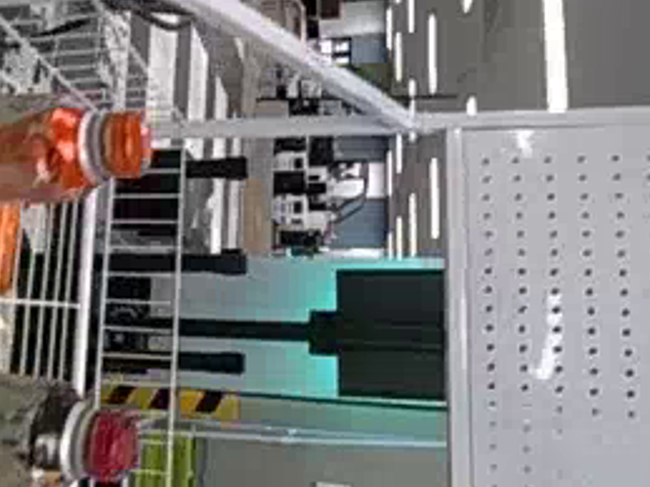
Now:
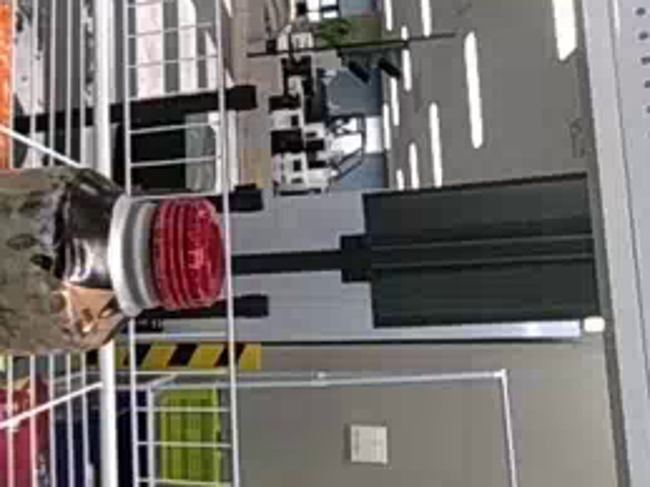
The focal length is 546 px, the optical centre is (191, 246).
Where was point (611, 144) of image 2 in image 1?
[461, 330]
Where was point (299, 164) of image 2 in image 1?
[300, 206]
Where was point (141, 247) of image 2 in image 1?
[81, 443]
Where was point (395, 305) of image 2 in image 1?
[358, 377]
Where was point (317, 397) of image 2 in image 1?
[285, 455]
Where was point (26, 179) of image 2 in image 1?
[16, 394]
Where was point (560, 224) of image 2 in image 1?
hidden
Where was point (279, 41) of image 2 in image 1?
[289, 87]
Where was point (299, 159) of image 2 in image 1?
[300, 201]
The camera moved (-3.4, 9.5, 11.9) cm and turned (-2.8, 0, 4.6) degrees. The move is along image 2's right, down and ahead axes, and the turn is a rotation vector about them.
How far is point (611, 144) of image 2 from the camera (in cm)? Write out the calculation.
Match in image 1: (461, 330)
Lens distortion: small
With the camera's turn undone = (461, 330) rotated by (2.8, 0, -4.6) degrees = (464, 281)
Disparity in x = 464 - 611 = -147 px
Pixels from centre = 464 - 191 = 273 px
Depth = (focal length * move right - pixels from centre * move ahead) / disparity = (546 * (-3.4) - 273 * 11.9) / (-147) = (-1856.4 - 3248.7) / (-147) = -5105.1 / (-147) = 34.7 cm
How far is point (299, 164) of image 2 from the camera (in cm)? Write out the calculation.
Match in image 1: (300, 206)
Lens distortion: small
With the camera's turn undone = (300, 206) rotated by (2.8, 0, -4.6) degrees = (296, 170)
Disparity in y = 170 - 164 = 6 px, too small to triangulate
Depth by eye ~ 896.3 cm
